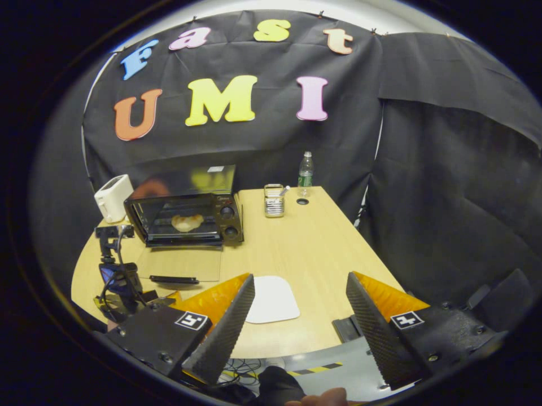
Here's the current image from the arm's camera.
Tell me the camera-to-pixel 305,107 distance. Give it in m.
0.806 metres

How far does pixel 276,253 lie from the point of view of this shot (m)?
0.501 metres

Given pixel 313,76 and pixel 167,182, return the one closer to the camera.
pixel 167,182

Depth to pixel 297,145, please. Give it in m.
0.914 metres

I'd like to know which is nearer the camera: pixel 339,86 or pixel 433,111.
pixel 433,111

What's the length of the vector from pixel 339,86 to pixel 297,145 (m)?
0.478 metres

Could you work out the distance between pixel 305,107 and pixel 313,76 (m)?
0.232 metres

